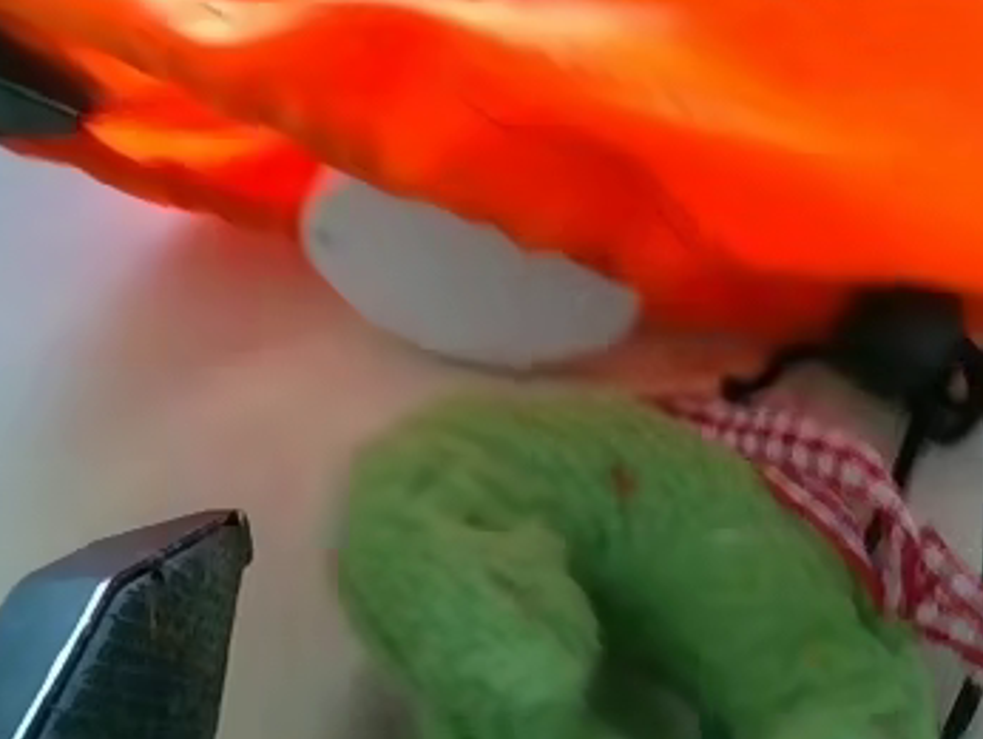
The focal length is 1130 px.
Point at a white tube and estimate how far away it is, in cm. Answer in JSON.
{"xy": [467, 282], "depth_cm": 13.4}
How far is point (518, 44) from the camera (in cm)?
10.5
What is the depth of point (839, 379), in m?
0.14
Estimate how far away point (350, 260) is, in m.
0.13
